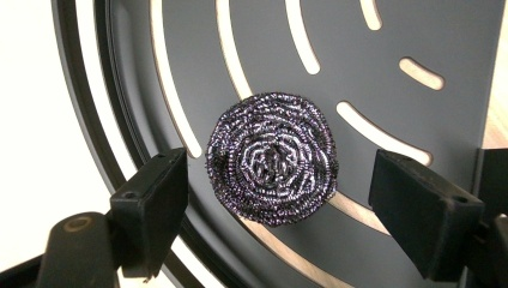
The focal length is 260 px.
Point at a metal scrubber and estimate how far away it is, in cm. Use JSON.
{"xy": [272, 166], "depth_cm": 10.8}
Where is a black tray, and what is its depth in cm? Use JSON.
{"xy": [418, 72], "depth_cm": 14.0}
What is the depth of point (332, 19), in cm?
14.5
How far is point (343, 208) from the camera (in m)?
0.142
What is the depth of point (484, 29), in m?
0.136
